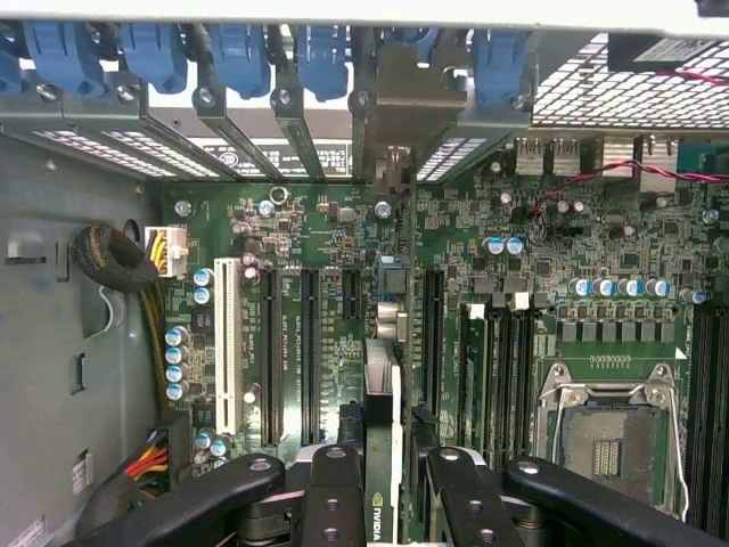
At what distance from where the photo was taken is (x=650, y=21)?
0.077 metres

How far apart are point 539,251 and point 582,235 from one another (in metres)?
0.024

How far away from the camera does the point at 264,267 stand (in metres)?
0.225

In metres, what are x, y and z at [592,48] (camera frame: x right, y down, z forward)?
(0.060, -0.060, 0.116)

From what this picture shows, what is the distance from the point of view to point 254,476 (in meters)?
0.092

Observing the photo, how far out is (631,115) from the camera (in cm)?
17.5

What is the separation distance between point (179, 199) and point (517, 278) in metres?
0.175

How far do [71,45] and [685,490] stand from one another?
0.318 m

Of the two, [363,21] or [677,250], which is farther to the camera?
[677,250]

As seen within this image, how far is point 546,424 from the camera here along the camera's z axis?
0.766ft

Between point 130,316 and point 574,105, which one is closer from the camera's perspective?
point 574,105

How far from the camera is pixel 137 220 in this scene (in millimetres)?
213

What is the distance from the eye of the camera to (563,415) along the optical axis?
233 millimetres

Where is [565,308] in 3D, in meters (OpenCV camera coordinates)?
(0.105, 0.015, 0.232)

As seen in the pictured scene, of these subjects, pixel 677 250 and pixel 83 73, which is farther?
pixel 677 250

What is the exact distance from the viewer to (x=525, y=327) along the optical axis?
22.9cm

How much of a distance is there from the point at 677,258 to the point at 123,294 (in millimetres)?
271
